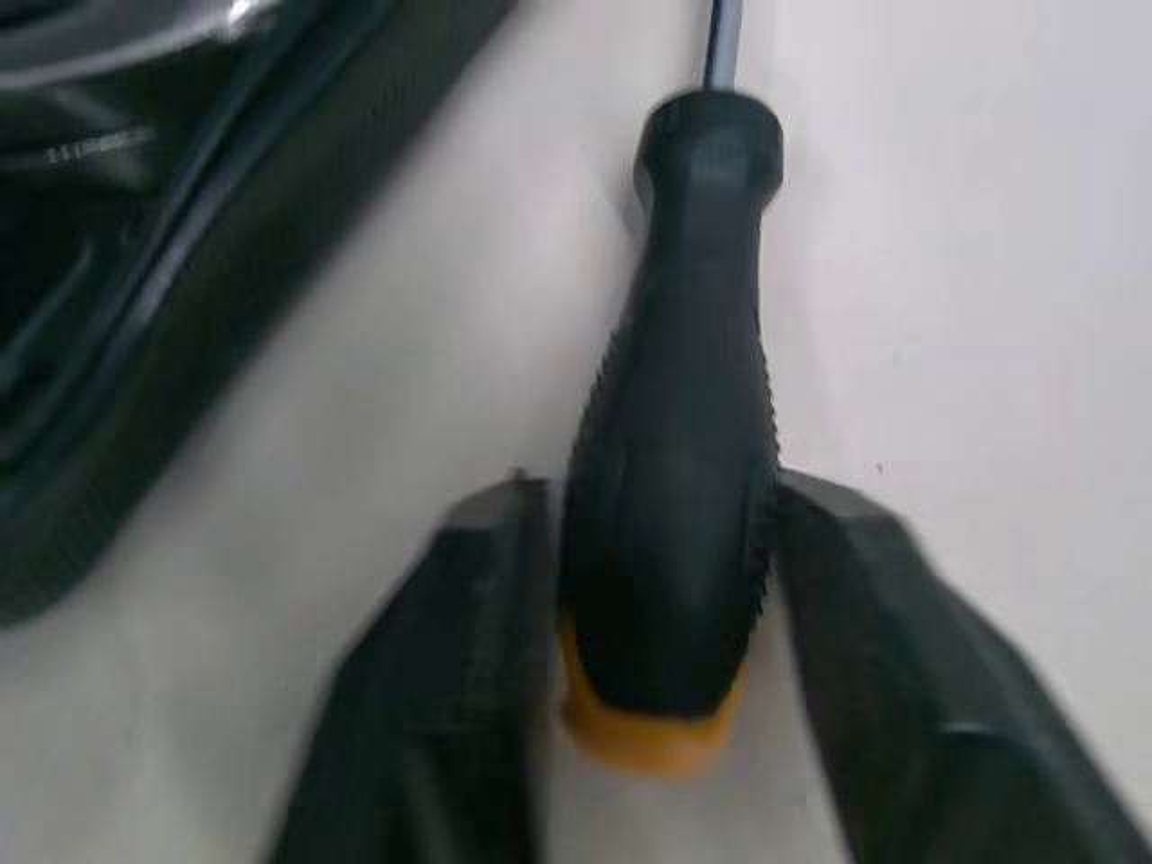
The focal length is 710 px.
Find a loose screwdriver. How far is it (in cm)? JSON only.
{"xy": [675, 414], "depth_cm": 8.6}
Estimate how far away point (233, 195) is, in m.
0.08
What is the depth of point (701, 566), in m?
0.08
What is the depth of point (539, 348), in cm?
10.5
